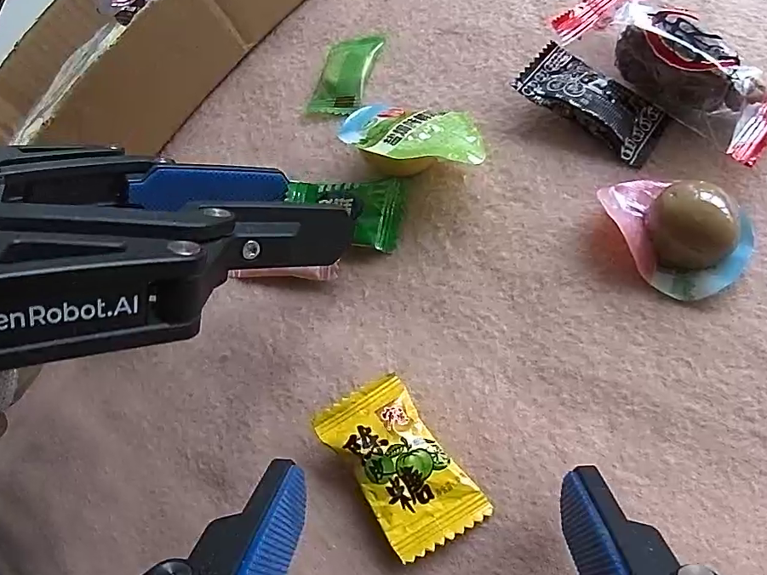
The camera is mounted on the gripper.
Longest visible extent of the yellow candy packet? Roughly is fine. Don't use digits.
Five centimetres

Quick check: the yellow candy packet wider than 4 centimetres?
No

